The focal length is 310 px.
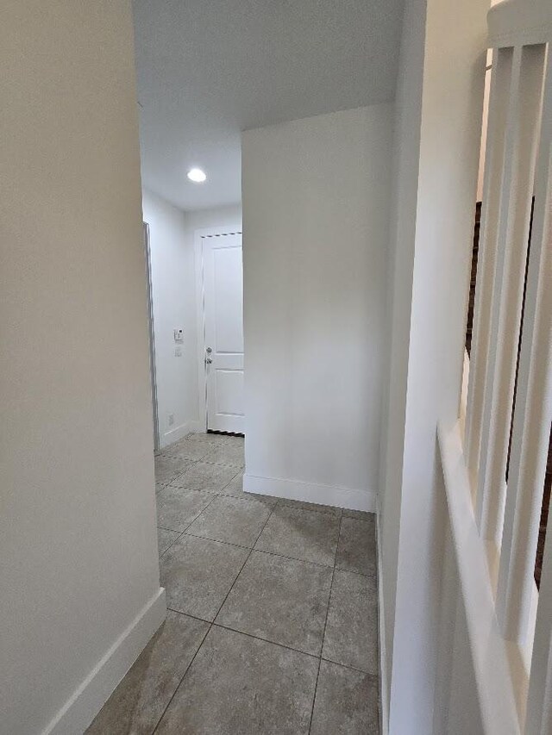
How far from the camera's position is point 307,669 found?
3.76 ft

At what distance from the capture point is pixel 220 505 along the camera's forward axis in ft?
7.22

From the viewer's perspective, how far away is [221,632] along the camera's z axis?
129 cm

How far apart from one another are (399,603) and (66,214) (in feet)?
4.68

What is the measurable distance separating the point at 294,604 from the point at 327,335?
1453mm

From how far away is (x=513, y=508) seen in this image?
1.14 feet

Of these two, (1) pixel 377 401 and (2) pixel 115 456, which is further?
(1) pixel 377 401

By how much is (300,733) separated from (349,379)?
5.14 feet

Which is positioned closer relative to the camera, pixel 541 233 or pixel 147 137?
pixel 541 233

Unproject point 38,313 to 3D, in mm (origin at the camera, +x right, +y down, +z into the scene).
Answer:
(-626, -143, 821)

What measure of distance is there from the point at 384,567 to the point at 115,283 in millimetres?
1557

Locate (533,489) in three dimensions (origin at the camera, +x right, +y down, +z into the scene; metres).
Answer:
(0.28, 0.13, 0.33)

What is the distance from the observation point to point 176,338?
341 centimetres

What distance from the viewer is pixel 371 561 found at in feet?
5.48

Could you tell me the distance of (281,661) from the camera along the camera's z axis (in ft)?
3.85

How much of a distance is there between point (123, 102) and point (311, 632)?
2.11 metres

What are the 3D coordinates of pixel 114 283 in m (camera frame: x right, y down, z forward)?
(-0.55, -0.28, 1.06)

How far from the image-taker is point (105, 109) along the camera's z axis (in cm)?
99

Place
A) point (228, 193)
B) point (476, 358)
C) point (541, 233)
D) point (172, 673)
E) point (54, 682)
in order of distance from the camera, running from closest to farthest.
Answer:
point (541, 233)
point (476, 358)
point (54, 682)
point (172, 673)
point (228, 193)

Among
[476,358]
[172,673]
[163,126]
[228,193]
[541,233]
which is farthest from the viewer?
[228,193]

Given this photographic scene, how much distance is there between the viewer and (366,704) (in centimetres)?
104

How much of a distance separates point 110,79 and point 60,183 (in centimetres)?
44

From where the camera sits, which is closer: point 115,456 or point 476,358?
point 476,358
